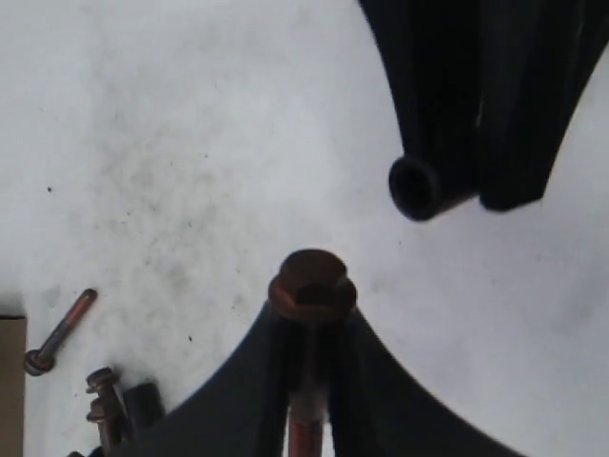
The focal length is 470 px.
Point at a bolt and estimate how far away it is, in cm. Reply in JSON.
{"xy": [39, 362], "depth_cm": 32.9}
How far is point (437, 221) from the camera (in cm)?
22.4
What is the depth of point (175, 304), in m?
0.293
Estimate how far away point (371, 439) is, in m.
0.063
